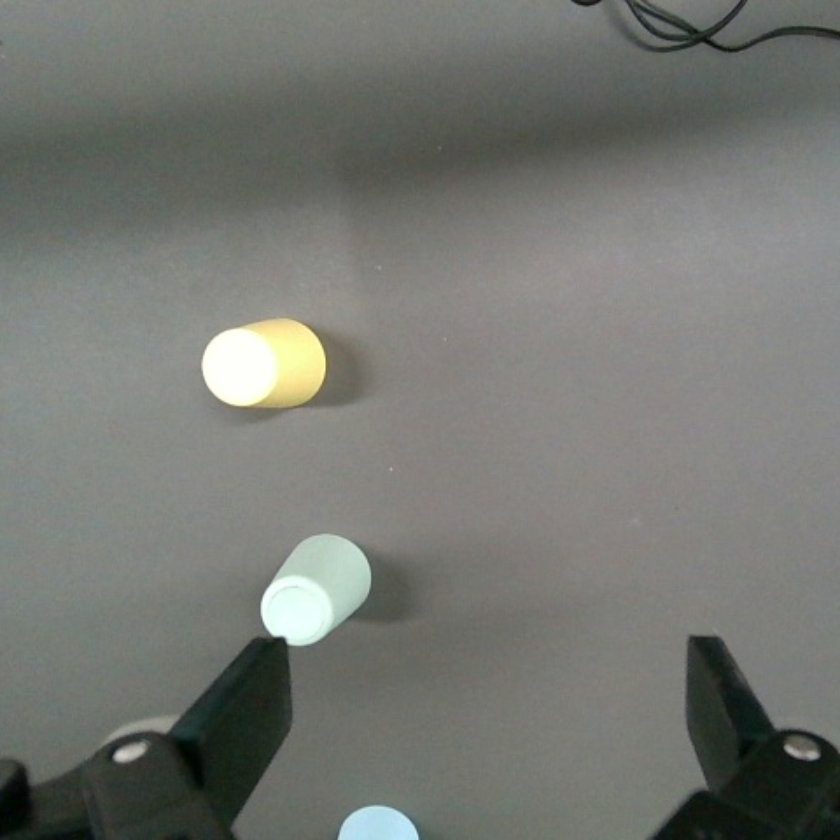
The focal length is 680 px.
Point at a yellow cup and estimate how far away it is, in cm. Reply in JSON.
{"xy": [266, 363], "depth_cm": 48.9}
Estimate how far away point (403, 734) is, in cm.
61.9
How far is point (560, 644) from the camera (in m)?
0.606
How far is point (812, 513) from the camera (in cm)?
58.9
